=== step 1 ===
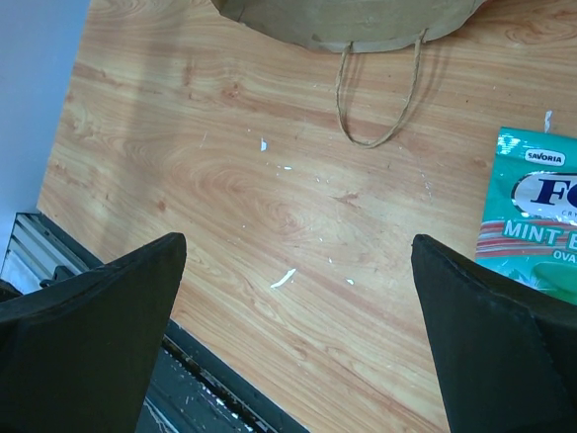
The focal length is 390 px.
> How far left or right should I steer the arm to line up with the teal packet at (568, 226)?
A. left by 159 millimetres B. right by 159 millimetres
B
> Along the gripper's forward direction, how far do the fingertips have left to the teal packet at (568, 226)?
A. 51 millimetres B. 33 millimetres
A
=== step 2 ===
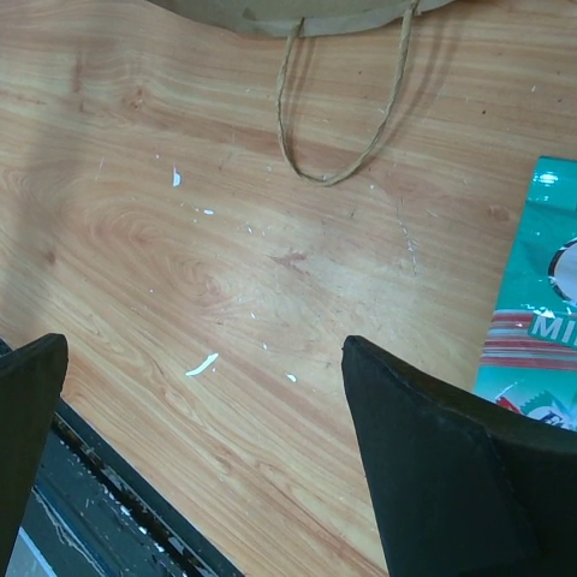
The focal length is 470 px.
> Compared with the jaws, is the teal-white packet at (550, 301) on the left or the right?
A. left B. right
B
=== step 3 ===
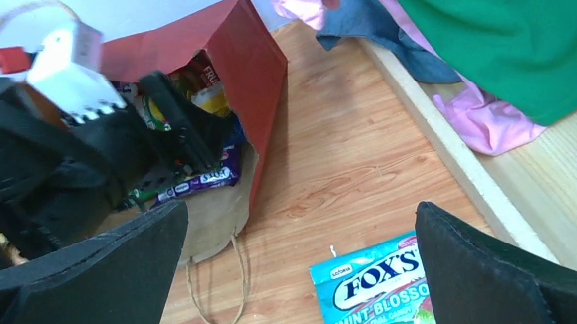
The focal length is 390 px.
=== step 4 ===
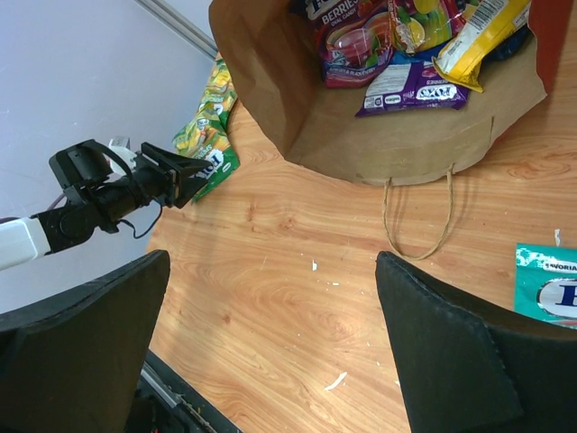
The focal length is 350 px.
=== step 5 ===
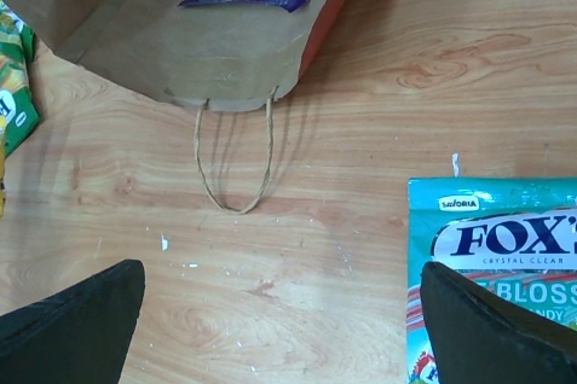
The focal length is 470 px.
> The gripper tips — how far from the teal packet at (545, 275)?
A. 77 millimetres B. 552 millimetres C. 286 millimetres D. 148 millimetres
D
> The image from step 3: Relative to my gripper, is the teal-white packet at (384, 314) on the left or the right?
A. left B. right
B
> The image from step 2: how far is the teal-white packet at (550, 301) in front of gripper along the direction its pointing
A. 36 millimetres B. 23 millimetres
A
